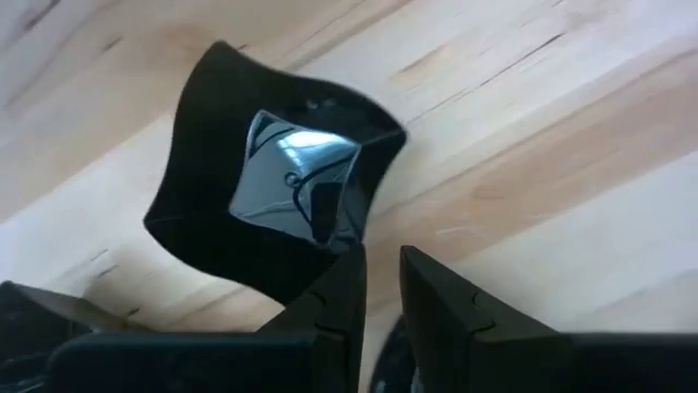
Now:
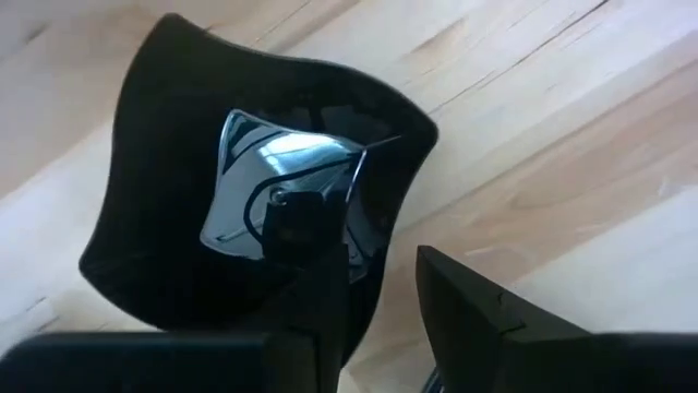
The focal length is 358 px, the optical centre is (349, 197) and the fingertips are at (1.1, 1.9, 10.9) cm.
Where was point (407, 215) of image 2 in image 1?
[389, 199]
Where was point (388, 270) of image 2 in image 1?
[370, 244]
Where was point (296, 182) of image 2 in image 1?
[307, 169]
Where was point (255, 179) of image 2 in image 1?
[274, 166]
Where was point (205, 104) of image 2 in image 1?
[241, 107]
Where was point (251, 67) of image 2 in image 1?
[273, 81]
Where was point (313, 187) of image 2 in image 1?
[322, 174]
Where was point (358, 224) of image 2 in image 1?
[353, 203]
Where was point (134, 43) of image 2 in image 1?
[189, 58]
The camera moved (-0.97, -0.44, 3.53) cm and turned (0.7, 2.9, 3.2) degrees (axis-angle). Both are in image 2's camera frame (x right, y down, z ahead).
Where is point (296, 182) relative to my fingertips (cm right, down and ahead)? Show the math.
Same point in image 1: (307, 169)
Lens distortion: small
Corrected for the turn = (307, 169) rotated by (-0.7, -2.9, -3.2) degrees = (287, 176)
Parallax in x = 287 - 296 = -9 px, too small to triangulate
Estimated depth ~ 10.4 cm
Right of the camera = (x - centre x) * depth / focal length = (296 - 349) * 10.4 / 358 = -1.5 cm
Down from the camera = (y - centre y) * depth / focal length = (182 - 197) * 10.4 / 358 = -0.4 cm
Offset = (right, down, depth) - fingertips = (-1.5, -0.4, 10.4) - (1.1, 1.9, 10.9) = (-2.6, -2.3, -0.5) cm
Would the fingertips close on that exact spot? no
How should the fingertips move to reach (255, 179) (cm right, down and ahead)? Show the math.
Same point in image 1: (274, 166)
Lens distortion: small
Corrected for the turn = (274, 166) rotated by (-0.7, -2.9, -3.2) degrees = (253, 175)
Parallax in y = 175 - 179 = -4 px, too small to triangulate
Estimated depth ~ 10.5 cm
Right of the camera = (x - centre x) * depth / focal length = (255 - 349) * 10.5 / 358 = -2.8 cm
Down from the camera = (y - centre y) * depth / focal length = (179 - 197) * 10.5 / 358 = -0.5 cm
Offset = (right, down, depth) - fingertips = (-2.8, -0.5, 10.5) - (1.1, 1.9, 10.9) = (-3.9, -2.4, -0.4) cm
Would the fingertips close on that exact spot? no
